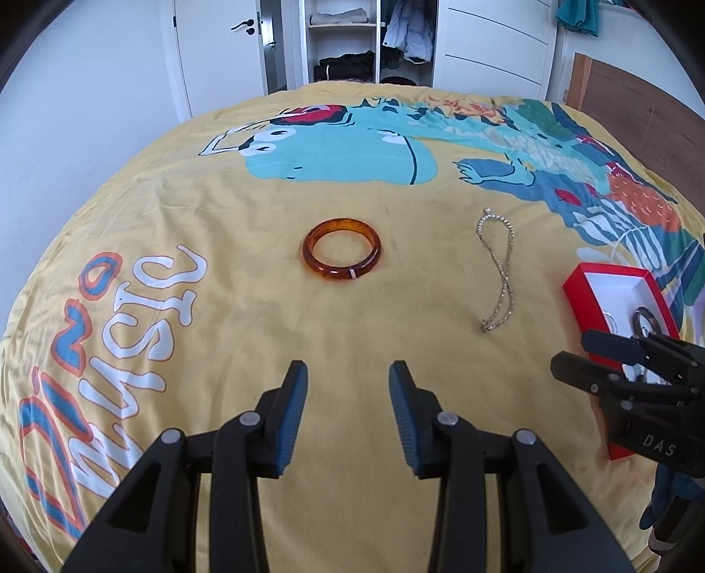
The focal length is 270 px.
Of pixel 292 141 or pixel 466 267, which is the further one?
pixel 292 141

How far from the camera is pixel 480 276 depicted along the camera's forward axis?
24.5cm

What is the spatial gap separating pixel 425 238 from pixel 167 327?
268mm

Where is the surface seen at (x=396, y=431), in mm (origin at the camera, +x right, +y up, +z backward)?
(32, -89, -164)

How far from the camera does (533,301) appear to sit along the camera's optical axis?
0.224 meters

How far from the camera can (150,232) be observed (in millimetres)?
285

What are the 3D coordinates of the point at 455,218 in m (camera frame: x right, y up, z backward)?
(0.126, 0.093, -0.294)

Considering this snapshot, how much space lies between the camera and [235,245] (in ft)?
0.899

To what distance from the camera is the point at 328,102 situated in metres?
0.622

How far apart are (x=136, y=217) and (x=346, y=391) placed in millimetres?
403

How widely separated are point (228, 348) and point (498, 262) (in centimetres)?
27.3

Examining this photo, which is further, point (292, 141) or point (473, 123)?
point (473, 123)

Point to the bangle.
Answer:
[342,256]

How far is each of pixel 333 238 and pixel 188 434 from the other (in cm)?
22.4

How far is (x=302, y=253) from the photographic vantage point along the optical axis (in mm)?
263

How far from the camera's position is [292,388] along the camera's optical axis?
3.73 inches

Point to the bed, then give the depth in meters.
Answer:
[220, 212], 0.308 meters

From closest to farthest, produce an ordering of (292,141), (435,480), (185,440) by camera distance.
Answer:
(185,440) < (435,480) < (292,141)

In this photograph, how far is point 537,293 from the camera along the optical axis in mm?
229
